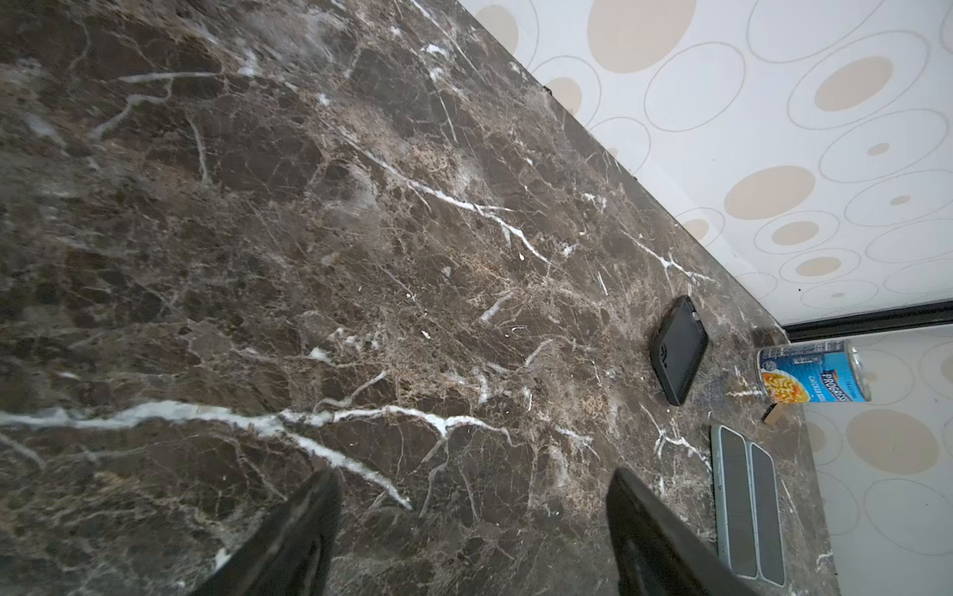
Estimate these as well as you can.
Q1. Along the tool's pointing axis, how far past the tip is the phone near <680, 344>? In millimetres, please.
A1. 291

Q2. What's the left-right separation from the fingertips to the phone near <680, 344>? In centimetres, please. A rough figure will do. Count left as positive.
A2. -27

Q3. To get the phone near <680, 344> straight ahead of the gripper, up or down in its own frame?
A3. down

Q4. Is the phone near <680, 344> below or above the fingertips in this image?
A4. above

